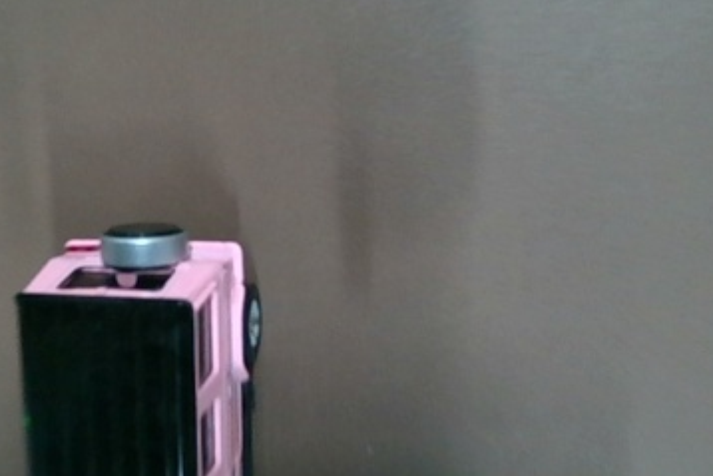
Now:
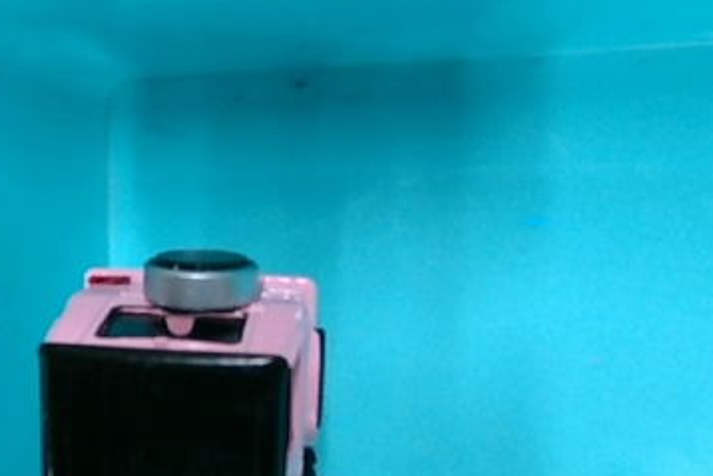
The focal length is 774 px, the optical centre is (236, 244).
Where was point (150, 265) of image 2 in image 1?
moved
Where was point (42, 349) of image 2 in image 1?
moved
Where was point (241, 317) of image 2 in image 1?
moved
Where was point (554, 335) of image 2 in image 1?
out of view
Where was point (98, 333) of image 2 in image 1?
moved
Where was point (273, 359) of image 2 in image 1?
moved
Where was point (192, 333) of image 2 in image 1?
moved
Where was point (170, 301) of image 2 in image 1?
moved
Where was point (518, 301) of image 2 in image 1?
out of view
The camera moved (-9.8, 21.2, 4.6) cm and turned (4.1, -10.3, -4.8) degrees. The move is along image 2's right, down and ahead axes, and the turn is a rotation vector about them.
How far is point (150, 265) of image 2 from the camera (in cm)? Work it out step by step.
In image 1: it moved, so can't triangulate
Depth by eye ~ 14.2 cm
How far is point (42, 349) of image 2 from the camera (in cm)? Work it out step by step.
In image 1: it moved, so can't triangulate
Depth by eye ~ 13.1 cm
